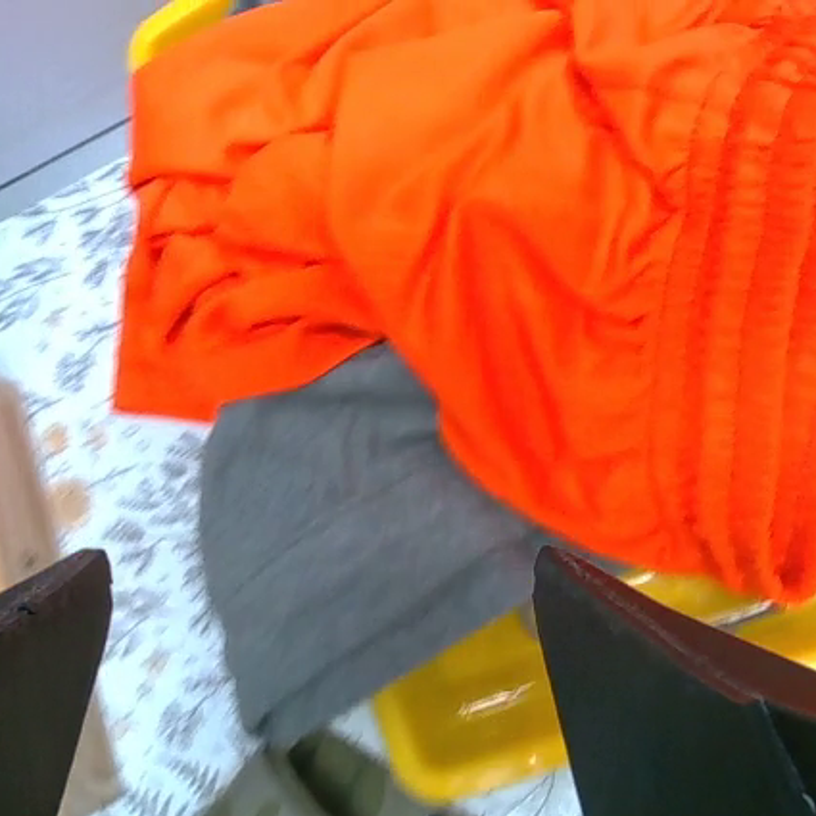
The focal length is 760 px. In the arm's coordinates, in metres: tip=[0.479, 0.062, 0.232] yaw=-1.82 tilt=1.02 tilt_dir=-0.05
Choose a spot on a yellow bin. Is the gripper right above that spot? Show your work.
Yellow bin: at (471, 724)
Going straight down, the gripper lands at: (445, 562)
Error right in the image ≈ 0.001 m
Error up in the image ≈ -0.070 m
Image right, in the arm's axes = (cos(yaw), sin(yaw)) = (cos(-1.82), sin(-1.82)) = (-0.247, -0.969)
Image up, in the arm's axes = (-sin(yaw), cos(yaw)) = (0.969, -0.247)
Move = error right × image right + error up × image up = 0.001 × (-0.247, -0.969) + (-0.070) × (0.969, -0.247) = (-0.068, 0.016) m
Goal = tip + move = (0.479, 0.062) + (-0.068, 0.016) = (0.411, 0.078) m
Distance to move = √((-0.068)² + 0.016²) = 0.070 m
Lined up (within 0.02 m)? 0.070 ≥ 0.02, so no
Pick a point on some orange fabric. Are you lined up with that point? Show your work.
Orange fabric: at (638, 229)
Going straight down, the gripper lands at: (445, 562)
Error right in the image ≈ 0.072 m
Error up in the image ≈ 0.113 m
Image right, in the arm's axes = (cos(yaw), sin(yaw)) = (cos(-1.82), sin(-1.82)) = (-0.247, -0.969)
Image up, in the arm's axes = (-sin(yaw), cos(yaw)) = (0.969, -0.247)
Move = error right × image right + error up × image up = 0.072 × (-0.247, -0.969) + 0.113 × (0.969, -0.247) = (0.092, -0.098) m
Goal = tip + move = (0.479, 0.062) + (0.092, -0.098) = (0.571, -0.036) m
Distance to move = √(0.092² + (-0.098)²) = 0.134 m
Lined up (within 0.02 m)? 0.134 ≥ 0.02, so no
